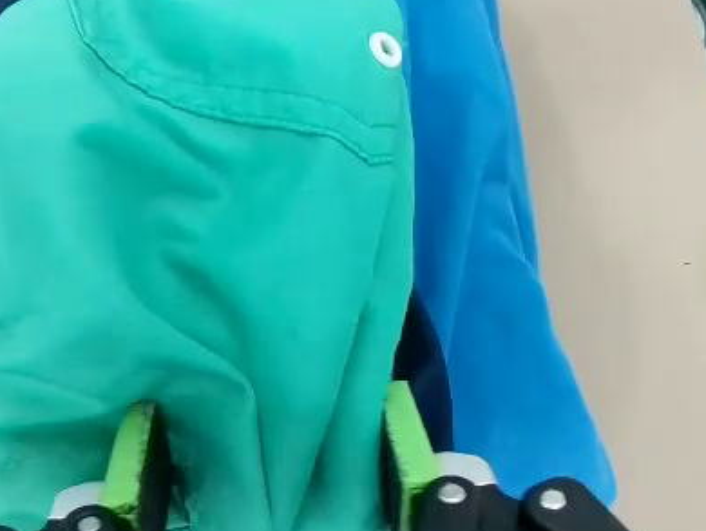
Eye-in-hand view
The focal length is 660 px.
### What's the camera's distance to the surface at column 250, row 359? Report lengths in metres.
0.13

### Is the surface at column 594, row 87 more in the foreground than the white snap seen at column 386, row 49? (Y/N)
N

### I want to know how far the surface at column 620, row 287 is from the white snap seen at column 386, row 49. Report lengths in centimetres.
22

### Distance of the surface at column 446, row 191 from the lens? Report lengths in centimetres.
22

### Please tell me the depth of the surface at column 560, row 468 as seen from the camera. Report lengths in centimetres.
23

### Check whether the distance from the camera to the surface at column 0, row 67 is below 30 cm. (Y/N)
Y

